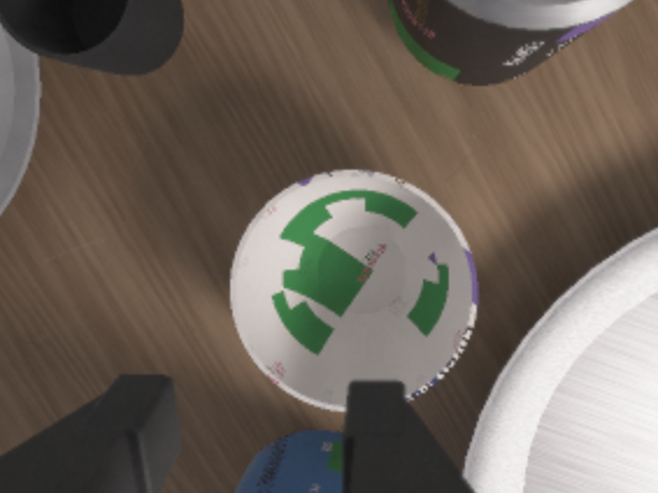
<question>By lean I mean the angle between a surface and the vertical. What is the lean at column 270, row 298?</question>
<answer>27 deg</answer>
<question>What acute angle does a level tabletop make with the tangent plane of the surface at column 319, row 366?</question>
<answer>67 deg</answer>
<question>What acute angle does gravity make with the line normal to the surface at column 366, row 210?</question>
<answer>47 deg</answer>
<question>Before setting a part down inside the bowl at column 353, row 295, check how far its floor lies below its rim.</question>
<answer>4.5 centimetres</answer>
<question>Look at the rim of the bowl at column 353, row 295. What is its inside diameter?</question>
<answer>8.3 centimetres</answer>
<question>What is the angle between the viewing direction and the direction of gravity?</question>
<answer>11 deg</answer>
